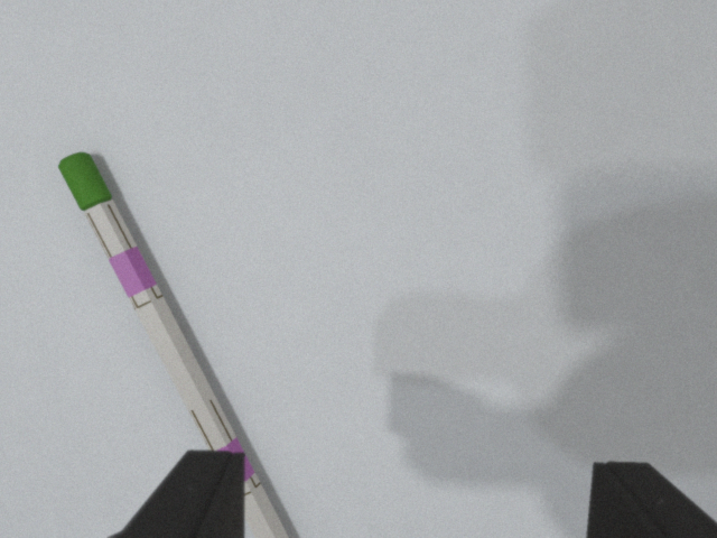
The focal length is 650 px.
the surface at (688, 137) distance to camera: 0.162 m.
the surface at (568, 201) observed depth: 0.164 m.
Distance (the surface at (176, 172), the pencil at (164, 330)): 0.040 m.
